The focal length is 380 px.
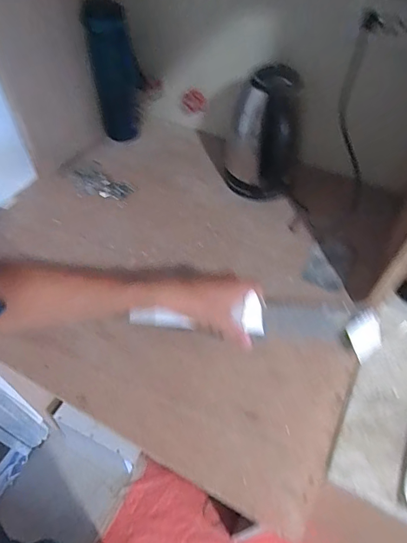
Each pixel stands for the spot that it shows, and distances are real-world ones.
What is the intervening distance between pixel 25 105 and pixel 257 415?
0.68 m

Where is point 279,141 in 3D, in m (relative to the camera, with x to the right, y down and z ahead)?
(0.136, -0.233, 0.681)

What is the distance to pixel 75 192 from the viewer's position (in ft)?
2.53

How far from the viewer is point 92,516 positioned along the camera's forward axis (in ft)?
3.92

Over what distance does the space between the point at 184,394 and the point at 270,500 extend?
169 millimetres

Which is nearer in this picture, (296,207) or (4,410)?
(296,207)

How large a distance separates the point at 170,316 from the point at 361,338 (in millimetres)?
282

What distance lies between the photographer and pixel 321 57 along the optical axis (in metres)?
0.72

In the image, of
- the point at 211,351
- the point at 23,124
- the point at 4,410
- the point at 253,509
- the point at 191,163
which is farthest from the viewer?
the point at 4,410

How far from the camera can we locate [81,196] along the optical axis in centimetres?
76.8

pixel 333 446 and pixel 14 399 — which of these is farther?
pixel 14 399

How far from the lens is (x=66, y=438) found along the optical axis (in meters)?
1.30

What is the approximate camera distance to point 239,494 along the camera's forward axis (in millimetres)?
470

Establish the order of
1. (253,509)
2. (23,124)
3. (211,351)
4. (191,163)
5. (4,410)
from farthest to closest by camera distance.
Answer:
(4,410) > (191,163) > (23,124) > (211,351) > (253,509)

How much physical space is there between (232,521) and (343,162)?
3.632 feet

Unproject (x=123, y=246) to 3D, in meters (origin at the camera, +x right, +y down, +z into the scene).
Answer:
(-0.151, -0.047, 0.714)

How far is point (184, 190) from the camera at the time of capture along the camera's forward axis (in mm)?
799

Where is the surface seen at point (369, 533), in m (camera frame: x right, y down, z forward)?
(0.470, 0.742, 1.076)

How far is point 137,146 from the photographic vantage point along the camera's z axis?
866 millimetres

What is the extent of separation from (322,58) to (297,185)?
0.24 meters

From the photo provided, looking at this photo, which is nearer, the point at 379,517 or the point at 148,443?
the point at 148,443

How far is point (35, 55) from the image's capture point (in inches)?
25.14

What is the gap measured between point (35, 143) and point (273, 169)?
48.6 centimetres
